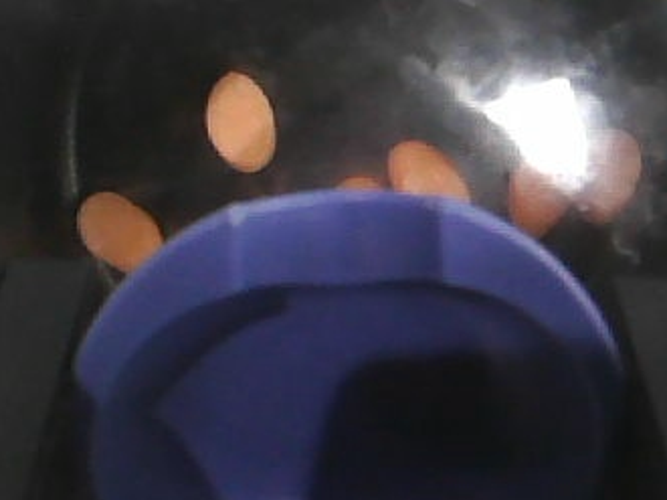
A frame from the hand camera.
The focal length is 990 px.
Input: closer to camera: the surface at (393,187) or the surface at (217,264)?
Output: surface at (217,264)
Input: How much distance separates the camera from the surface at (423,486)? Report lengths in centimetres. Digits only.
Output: 10.0
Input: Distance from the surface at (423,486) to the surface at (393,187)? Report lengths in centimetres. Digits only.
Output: 14.5
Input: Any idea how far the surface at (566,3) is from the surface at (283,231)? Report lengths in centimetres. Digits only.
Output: 20.0
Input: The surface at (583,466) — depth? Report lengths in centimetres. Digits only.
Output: 9.8
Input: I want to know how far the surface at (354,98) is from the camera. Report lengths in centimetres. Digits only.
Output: 28.1
